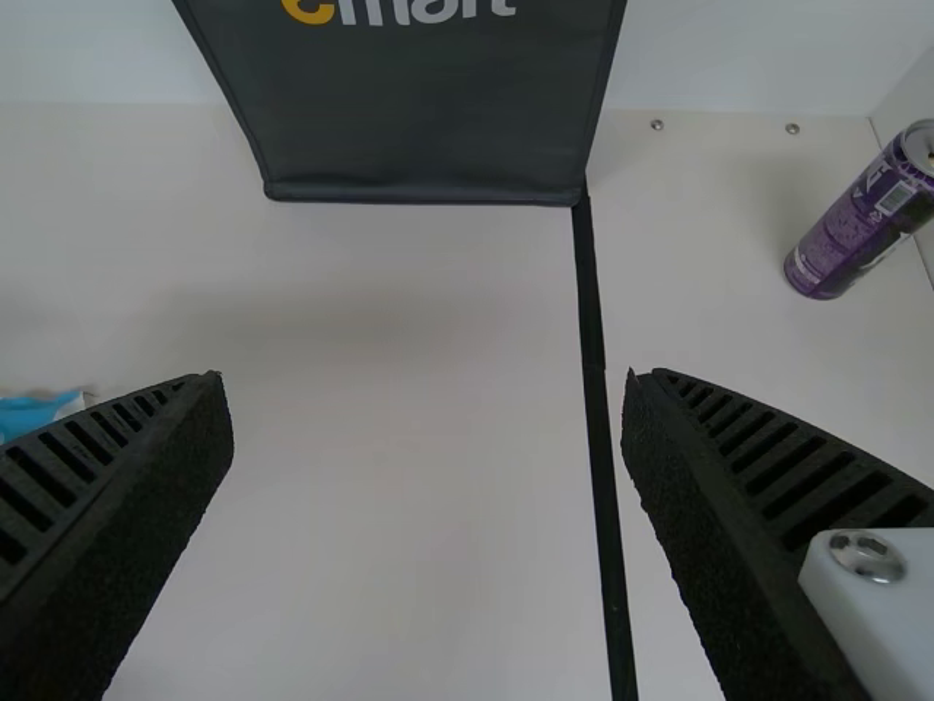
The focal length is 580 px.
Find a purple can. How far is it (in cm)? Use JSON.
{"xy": [886, 205], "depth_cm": 39.7}
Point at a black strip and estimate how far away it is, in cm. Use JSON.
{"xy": [618, 614], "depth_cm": 39.5}
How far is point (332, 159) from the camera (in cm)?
50.4
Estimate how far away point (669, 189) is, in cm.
55.4
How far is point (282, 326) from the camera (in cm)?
48.6
